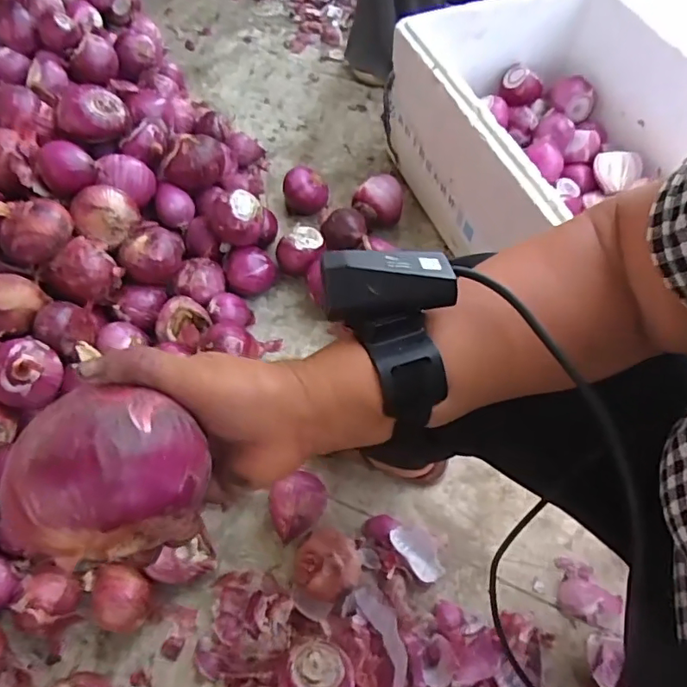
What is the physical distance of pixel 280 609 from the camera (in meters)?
0.688

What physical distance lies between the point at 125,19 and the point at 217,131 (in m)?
0.362

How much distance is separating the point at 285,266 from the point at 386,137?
385mm

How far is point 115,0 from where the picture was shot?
1119 millimetres

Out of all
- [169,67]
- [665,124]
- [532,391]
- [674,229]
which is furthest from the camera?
[169,67]

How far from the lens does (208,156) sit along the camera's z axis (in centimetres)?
90.1

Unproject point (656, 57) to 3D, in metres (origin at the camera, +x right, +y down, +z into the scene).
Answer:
(0.520, -0.475, 0.887)

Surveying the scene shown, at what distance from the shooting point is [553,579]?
2.364ft

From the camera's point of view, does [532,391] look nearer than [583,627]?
Yes

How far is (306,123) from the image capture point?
1165 millimetres

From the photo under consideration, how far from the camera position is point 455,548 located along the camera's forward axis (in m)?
0.736

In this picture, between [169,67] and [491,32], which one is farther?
[169,67]

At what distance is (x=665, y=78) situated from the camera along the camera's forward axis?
0.883 meters

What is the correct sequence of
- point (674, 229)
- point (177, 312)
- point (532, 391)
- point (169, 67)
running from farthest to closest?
point (169, 67), point (177, 312), point (532, 391), point (674, 229)

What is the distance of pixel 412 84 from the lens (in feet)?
2.988

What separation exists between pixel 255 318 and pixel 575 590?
62.9cm

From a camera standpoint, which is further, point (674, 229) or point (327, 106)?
point (327, 106)

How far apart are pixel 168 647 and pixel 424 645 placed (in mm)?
317

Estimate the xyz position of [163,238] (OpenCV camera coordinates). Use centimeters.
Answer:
(-28.2, -16.4, 83.7)

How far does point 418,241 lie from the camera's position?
1036 millimetres

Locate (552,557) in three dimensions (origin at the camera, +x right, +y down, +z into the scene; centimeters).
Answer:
(28.9, 29.6, 73.7)

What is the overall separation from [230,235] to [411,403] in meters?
0.659

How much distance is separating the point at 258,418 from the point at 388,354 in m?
0.076
